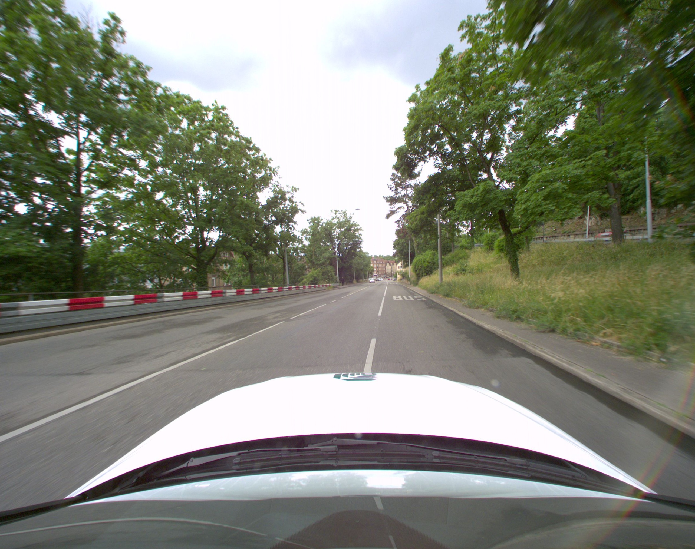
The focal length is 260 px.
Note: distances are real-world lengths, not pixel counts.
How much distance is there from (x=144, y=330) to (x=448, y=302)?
537 inches

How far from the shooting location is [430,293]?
2280cm

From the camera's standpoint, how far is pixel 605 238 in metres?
23.6

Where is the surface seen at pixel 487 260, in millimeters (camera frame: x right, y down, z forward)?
(16767, -1647, 31203)

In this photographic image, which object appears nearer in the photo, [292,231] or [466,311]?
[466,311]

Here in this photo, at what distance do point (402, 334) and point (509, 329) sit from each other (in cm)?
284

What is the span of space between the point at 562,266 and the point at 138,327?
84.9 feet

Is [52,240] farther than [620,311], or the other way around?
[52,240]

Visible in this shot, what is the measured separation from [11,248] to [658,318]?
625 inches

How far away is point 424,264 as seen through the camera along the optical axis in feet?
129

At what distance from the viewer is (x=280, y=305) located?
14.8 m

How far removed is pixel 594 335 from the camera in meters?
5.35

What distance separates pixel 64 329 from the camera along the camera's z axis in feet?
22.6

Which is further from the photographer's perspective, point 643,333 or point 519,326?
point 519,326

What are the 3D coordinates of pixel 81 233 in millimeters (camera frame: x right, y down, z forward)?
(-11211, -1712, 11218)

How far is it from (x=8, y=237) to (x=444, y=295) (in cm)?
1990

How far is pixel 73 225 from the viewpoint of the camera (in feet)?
31.5

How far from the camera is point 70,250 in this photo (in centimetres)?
1027

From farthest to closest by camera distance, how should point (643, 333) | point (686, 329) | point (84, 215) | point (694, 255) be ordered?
1. point (84, 215)
2. point (694, 255)
3. point (643, 333)
4. point (686, 329)

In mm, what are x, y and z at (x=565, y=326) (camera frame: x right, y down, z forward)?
(5106, 1201, 6070)

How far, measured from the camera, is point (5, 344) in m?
5.76

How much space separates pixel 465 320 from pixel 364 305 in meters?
6.22

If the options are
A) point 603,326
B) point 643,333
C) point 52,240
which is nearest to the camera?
point 643,333
